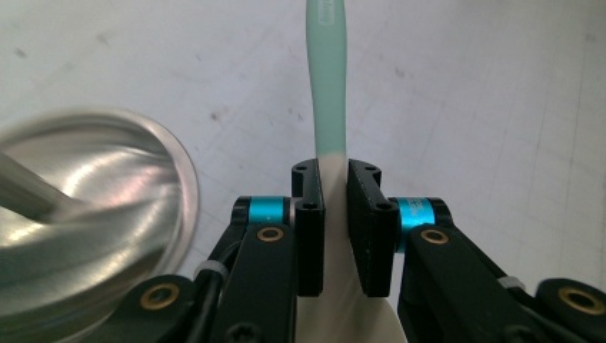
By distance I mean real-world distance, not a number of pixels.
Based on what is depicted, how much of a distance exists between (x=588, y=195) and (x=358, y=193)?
0.693ft

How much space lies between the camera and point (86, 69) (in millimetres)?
224

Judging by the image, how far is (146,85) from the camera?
22.1 cm

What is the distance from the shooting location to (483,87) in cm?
24.5

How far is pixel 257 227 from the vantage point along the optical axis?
71 millimetres

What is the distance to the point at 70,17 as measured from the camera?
0.814 feet

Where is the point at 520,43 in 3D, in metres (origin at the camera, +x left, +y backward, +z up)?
(-0.195, -0.276, 0.115)

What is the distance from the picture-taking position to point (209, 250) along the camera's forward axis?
17.0 cm

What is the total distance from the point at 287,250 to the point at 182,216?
0.431 feet

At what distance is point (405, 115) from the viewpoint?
0.23m

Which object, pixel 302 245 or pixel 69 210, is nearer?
pixel 302 245

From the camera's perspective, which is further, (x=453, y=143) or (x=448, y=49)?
(x=448, y=49)

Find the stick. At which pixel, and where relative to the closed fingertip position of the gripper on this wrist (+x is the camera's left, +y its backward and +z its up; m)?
[326,86], offset (0.002, 0.007, 0.037)

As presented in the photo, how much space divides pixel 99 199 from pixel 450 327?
0.18 metres

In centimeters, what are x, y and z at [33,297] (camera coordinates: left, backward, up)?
(12.9, -14.7, -6.0)

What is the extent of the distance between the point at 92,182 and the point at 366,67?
0.20 meters

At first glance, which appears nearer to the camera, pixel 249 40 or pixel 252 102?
pixel 252 102

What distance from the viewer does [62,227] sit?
0.16 m
